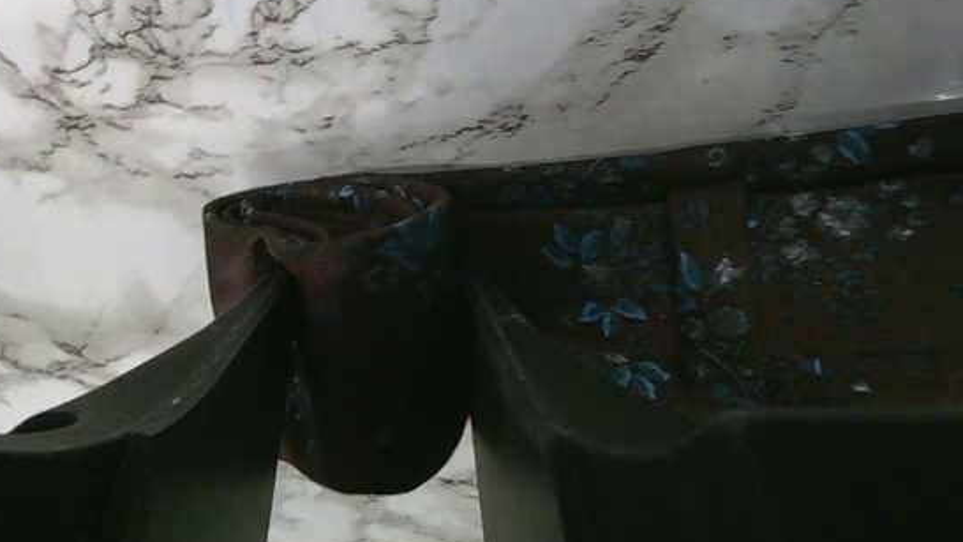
Distance from the claw tips to the fabric near column 783, row 271 is estimated at 80 mm.
